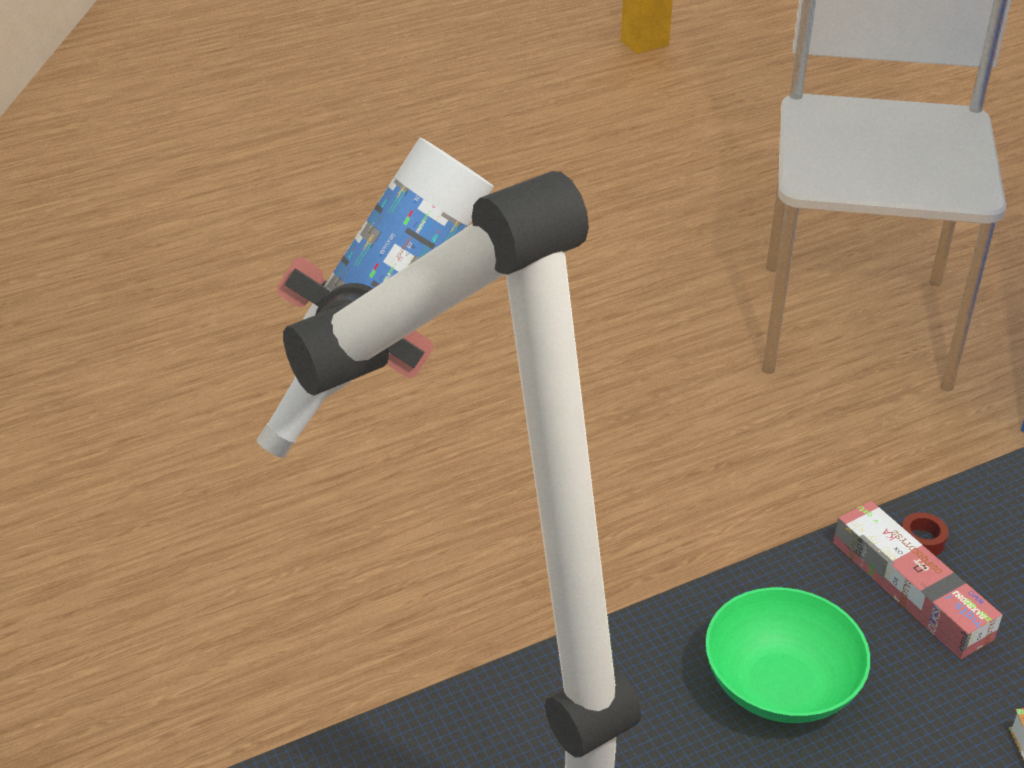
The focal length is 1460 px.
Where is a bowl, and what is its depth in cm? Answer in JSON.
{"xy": [787, 654], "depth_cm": 144.1}
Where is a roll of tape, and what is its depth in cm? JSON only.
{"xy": [928, 526], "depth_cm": 156.8}
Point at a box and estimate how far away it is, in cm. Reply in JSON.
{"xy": [917, 579], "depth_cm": 146.8}
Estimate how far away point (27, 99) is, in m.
4.09
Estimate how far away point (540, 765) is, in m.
1.35
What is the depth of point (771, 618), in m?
1.45
